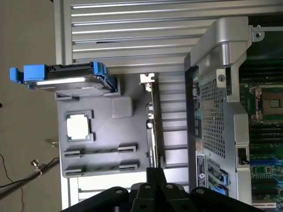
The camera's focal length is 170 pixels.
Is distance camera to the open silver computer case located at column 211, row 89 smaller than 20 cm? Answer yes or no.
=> no
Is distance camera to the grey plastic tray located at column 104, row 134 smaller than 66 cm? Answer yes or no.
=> yes
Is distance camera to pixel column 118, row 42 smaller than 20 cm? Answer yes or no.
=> no
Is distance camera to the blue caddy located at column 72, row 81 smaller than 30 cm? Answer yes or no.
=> yes
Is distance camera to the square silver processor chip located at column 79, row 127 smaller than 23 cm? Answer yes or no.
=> no
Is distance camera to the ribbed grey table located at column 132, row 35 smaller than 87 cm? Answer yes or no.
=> yes
